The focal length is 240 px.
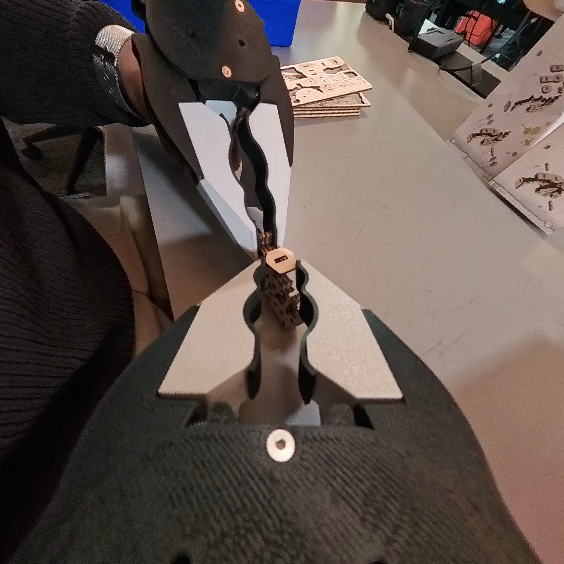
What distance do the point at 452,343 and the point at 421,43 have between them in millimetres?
627

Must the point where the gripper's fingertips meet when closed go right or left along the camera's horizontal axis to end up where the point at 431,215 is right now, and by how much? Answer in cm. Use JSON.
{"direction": "right", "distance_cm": 16.3}

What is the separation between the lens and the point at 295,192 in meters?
0.247

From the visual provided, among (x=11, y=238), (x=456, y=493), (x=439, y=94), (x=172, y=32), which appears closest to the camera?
(x=456, y=493)

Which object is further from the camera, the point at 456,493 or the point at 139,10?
the point at 139,10

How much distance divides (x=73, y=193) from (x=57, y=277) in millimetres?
1232

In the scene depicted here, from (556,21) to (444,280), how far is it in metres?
0.320

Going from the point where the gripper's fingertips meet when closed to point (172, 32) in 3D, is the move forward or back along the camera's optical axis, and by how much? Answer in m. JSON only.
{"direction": "back", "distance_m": 0.029}

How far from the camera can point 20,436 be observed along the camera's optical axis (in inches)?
5.16

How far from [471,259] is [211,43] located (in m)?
0.272

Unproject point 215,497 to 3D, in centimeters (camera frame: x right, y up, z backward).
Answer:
(-1.2, -3.9, -4.3)

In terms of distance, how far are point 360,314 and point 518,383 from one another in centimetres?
18.5

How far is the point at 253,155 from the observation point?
161 mm

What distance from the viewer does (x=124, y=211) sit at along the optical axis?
298mm

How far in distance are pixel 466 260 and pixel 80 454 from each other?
294 mm

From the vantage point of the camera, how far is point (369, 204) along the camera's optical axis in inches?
9.95

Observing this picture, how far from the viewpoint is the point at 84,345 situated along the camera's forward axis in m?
0.167

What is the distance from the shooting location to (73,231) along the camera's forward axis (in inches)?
8.44

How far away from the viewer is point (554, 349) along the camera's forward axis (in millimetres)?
197

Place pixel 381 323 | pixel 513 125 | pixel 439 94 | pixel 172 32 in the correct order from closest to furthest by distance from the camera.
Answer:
pixel 381 323
pixel 172 32
pixel 513 125
pixel 439 94

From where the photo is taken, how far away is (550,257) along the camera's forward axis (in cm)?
25.0

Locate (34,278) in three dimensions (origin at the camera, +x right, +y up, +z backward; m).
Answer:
(-0.166, 0.003, -0.159)

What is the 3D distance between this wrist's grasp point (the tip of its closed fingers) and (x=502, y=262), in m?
0.237

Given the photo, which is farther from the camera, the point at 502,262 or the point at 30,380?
the point at 502,262

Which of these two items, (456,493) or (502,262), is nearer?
(456,493)

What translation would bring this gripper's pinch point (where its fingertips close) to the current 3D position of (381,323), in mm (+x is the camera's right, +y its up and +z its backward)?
(36, -30, 66)

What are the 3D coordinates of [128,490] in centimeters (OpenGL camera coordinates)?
(-2.8, -3.8, -4.4)
